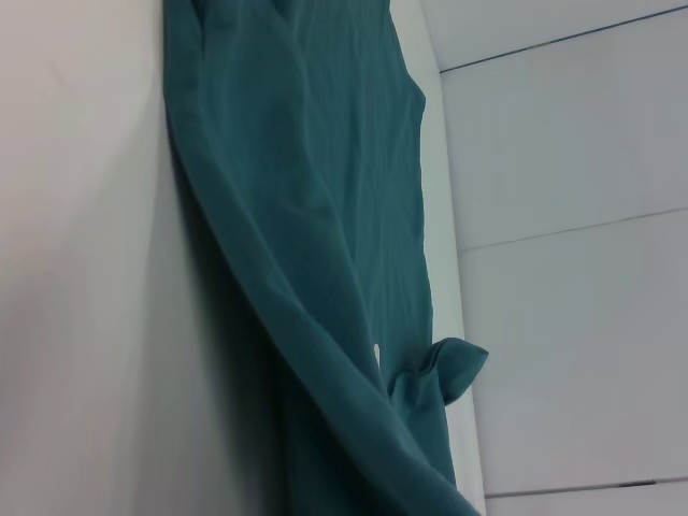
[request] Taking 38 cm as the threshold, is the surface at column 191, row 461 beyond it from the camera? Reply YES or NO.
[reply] NO
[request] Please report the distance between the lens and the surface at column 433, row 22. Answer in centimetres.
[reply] 112.8
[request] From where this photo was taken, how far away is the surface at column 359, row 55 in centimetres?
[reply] 56.1
